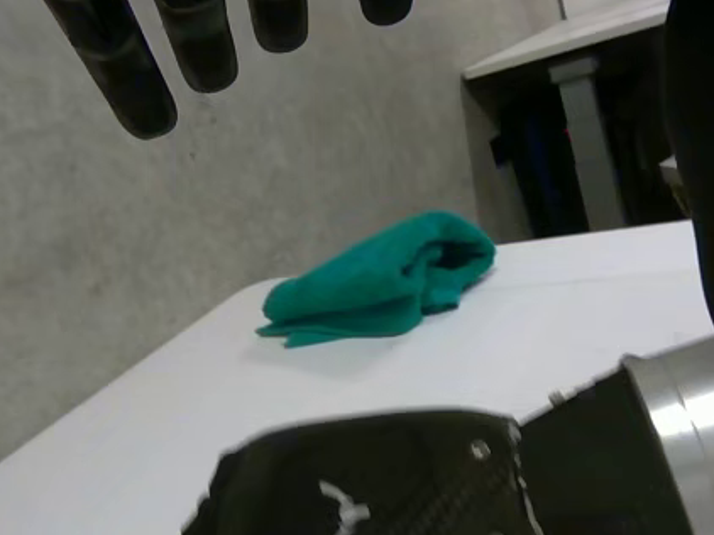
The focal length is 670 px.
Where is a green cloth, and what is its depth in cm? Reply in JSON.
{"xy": [411, 270], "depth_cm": 63.8}
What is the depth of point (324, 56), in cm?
124.7
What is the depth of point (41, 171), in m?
0.76
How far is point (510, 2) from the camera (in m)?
2.08
